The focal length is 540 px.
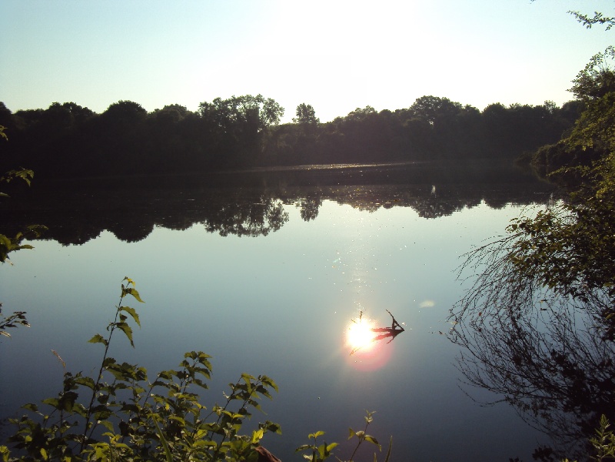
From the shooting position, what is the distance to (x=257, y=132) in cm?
5962

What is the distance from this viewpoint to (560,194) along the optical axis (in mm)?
20312

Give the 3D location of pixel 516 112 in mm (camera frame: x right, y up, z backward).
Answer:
(28819, 16340, -73625)

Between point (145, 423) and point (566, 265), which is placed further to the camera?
point (566, 265)

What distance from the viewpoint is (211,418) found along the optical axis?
17.0ft

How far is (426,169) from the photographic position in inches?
1882

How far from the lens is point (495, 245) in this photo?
1166cm

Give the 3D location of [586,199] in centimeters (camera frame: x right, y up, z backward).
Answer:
(344, 39, -659)

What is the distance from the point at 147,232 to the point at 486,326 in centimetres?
1187

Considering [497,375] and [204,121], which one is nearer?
[497,375]

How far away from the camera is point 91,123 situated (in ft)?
169

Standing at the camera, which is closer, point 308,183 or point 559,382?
point 559,382

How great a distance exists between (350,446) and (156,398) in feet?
7.07

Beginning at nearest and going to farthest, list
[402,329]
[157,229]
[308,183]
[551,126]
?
[402,329]
[157,229]
[308,183]
[551,126]

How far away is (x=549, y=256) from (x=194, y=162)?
49450 millimetres

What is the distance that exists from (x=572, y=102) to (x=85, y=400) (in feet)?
269

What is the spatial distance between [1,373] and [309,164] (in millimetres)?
59038

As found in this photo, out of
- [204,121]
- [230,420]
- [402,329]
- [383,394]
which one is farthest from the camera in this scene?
[204,121]

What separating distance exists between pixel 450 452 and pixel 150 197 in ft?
81.0

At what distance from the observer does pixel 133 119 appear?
53125 millimetres

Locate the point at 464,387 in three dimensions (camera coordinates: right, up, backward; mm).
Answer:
(1651, -1643, -5621)

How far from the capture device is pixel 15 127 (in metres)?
47.2

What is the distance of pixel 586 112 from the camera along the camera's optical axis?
6969 millimetres
